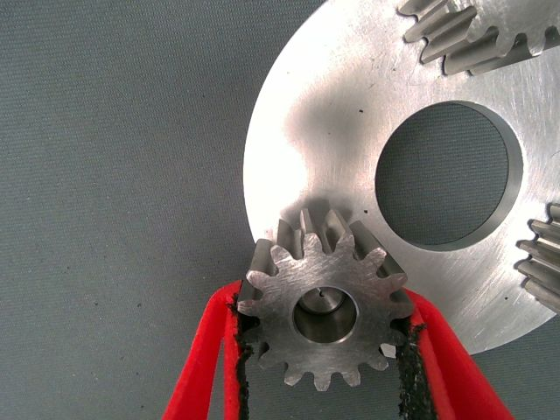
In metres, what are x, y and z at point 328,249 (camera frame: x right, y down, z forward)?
(0.010, 0.008, 0.077)

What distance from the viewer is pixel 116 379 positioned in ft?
0.441

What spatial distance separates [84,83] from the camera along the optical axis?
0.111 metres

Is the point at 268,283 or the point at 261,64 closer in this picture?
the point at 268,283

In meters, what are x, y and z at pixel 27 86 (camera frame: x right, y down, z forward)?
(-0.085, -0.042, 0.111)

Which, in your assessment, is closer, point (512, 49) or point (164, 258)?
point (512, 49)

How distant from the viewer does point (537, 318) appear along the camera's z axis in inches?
4.94

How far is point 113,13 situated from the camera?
0.107m

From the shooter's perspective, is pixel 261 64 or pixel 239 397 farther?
pixel 261 64

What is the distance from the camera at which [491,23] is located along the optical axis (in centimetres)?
8.0

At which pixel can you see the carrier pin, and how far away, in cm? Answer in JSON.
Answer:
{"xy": [323, 317], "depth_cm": 8.7}

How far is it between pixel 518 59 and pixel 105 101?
12.3cm

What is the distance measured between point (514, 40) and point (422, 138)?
0.039 meters

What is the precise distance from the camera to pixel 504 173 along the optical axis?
4.79 inches

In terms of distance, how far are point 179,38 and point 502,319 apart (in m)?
0.151

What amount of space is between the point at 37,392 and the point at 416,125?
0.177m

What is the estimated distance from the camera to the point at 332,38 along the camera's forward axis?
103 millimetres

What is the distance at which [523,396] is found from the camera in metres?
0.145
